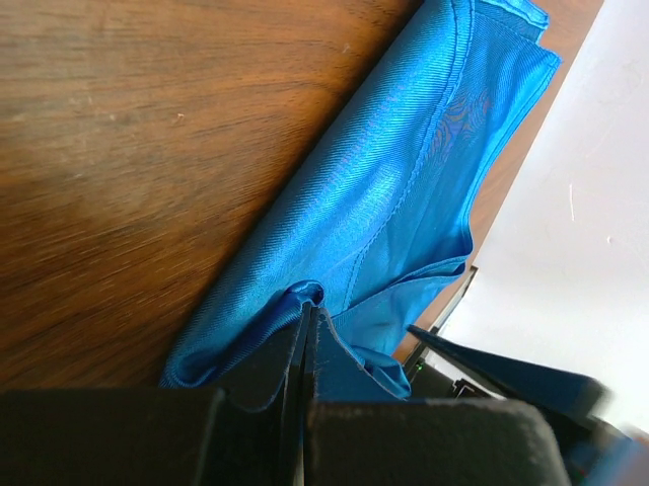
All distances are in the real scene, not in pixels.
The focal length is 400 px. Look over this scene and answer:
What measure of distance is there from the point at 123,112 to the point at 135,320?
0.04 meters

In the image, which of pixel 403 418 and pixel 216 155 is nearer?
pixel 403 418

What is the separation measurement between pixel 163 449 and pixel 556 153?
0.71 m

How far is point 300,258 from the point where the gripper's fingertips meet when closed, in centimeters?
3.8

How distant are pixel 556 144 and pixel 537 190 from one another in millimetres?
79

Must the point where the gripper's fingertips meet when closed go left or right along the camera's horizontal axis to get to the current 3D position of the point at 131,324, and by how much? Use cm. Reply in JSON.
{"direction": "left", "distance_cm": 3.4}

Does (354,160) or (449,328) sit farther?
(449,328)

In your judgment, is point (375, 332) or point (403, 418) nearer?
point (403, 418)

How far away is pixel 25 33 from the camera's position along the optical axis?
0.151 feet

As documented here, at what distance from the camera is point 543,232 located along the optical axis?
0.68 metres

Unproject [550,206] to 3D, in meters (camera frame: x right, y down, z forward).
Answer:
(0.365, -0.067, 0.654)

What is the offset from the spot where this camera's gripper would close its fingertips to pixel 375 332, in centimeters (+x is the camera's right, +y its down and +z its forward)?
(3.7, 3.2, 11.2)

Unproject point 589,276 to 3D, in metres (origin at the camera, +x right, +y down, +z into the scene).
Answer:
(0.435, 0.052, 0.658)

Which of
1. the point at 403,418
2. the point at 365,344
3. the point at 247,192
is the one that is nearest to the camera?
the point at 403,418

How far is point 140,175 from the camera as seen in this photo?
0.07 meters

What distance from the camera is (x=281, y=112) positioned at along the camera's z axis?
9.0 cm

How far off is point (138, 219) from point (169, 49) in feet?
0.10

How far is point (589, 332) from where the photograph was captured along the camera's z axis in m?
0.69

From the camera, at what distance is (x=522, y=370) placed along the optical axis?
20.6 cm

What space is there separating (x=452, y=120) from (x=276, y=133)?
13.1 centimetres

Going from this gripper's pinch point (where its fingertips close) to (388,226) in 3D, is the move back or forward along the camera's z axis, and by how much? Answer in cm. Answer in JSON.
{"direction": "forward", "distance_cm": 4.2}

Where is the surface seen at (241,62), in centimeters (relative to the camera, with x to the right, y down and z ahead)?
(-1.7, -3.4, 7.3)

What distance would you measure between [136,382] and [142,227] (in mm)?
43

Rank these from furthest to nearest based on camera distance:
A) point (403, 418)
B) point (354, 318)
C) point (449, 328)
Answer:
point (449, 328)
point (354, 318)
point (403, 418)

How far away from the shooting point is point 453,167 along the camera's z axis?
0.768 feet

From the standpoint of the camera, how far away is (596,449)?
173mm

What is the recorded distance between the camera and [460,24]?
0.353ft
